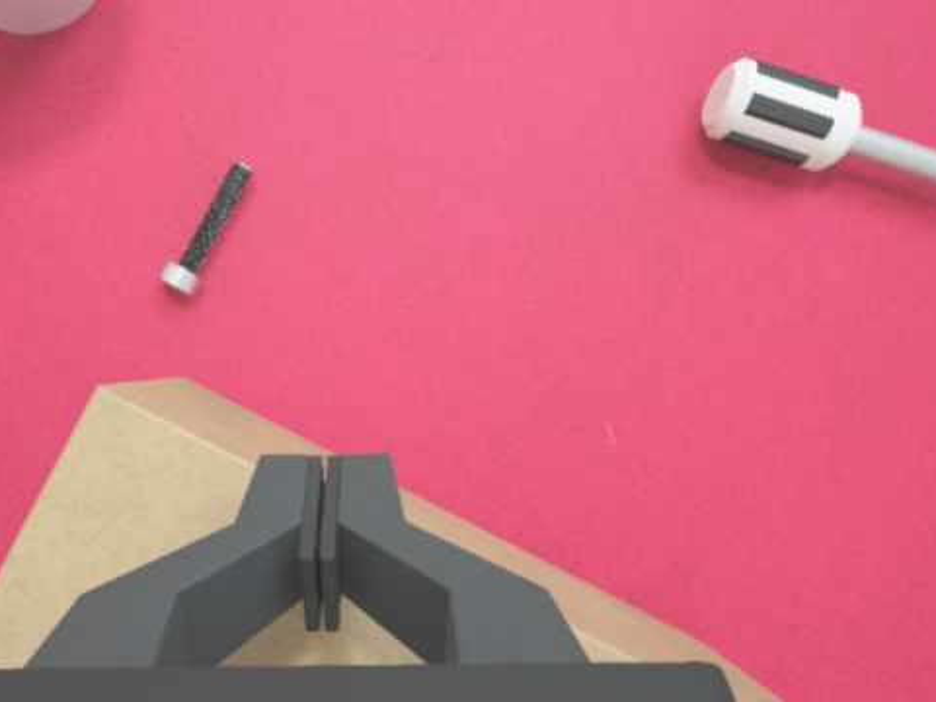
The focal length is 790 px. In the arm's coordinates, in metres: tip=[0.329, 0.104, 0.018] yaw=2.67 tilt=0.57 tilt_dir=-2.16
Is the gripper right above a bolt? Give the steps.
Bolt: at (207, 231)
Spot straight below the gripper: (324, 433)
Offset right in the picture ≈ -0.034 m
Offset up in the picture ≈ 0.062 m
Picture right, in the arm's axes = (cos(yaw), sin(yaw)) = (cos(2.67), sin(2.67)) = (-0.891, 0.454)
Picture up, in the arm's axes = (-sin(yaw), cos(yaw)) = (-0.454, -0.891)
Move = offset right × picture right + offset up × picture up = -0.034 × (-0.891, 0.454) + 0.062 × (-0.454, -0.891) = (0.002, -0.071) m
New position = tip + move = (0.329, 0.104) + (0.002, -0.071) = (0.331, 0.033) m
Length of the move = √(0.002² + (-0.071)²) = 0.071 m
Lined up (within 0.02 m)? 0.071 ≥ 0.02, so no
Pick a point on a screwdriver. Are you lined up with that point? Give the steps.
Screwdriver: at (819, 127)
Spot straight below the gripper: (324, 433)
Offset right in the picture ≈ 0.148 m
Offset up in the picture ≈ 0.089 m
Picture right, in the arm's axes = (cos(yaw), sin(yaw)) = (cos(2.67), sin(2.67)) = (-0.891, 0.454)
Picture up, in the arm's axes = (-sin(yaw), cos(yaw)) = (-0.454, -0.891)
Move = offset right × picture right + offset up × picture up = 0.148 × (-0.891, 0.454) + 0.089 × (-0.454, -0.891) = (-0.172, -0.012) m
New position = tip + move = (0.329, 0.104) + (-0.172, -0.012) = (0.157, 0.092) m
Length of the move = √((-0.172)² + (-0.012)²) = 0.172 m
Lined up (within 0.02 m)? 0.172 ≥ 0.02, so no
